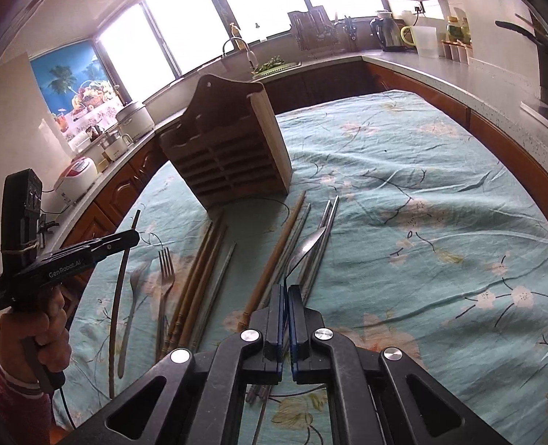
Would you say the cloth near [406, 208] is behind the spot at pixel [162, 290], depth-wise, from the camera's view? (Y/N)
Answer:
N
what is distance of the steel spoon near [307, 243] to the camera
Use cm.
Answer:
20.9 centimeters
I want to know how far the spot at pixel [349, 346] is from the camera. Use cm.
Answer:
6.8 centimeters
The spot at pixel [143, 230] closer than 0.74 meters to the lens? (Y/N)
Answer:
Y
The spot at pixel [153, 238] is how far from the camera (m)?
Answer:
0.325 meters
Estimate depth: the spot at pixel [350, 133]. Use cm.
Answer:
33.2 centimeters
